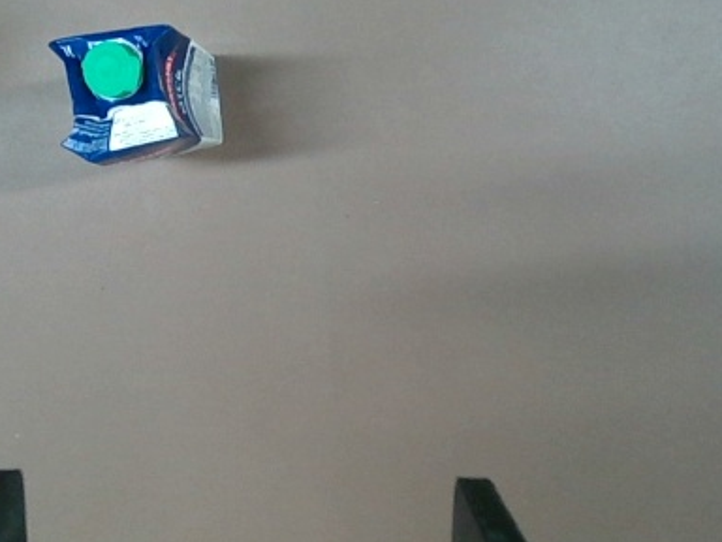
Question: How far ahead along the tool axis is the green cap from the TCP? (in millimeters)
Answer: 250 millimeters ahead.

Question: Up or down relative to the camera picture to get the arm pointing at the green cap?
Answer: Up, in the image.

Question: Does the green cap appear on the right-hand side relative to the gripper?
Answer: no

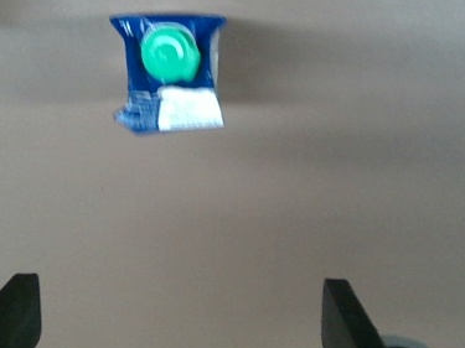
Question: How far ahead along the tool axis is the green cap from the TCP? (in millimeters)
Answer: 126 millimeters ahead.

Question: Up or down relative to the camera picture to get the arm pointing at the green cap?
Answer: Up, in the image.

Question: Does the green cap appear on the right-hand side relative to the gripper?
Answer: no

